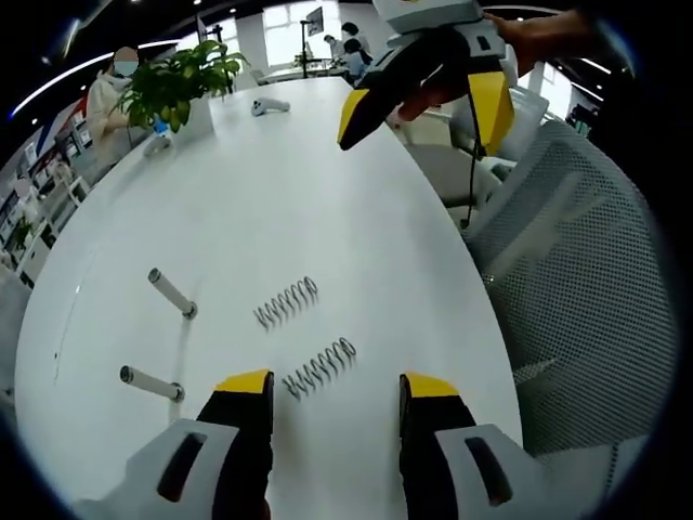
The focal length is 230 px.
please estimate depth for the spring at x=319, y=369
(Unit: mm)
~146 mm.

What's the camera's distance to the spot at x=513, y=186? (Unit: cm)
~16.0 cm.

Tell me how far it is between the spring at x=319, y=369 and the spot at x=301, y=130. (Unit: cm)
~45.8 cm.

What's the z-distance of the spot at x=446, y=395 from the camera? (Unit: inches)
~3.1 in.

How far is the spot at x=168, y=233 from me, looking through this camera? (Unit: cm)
~24.1 cm.

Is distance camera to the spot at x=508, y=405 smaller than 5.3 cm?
No.

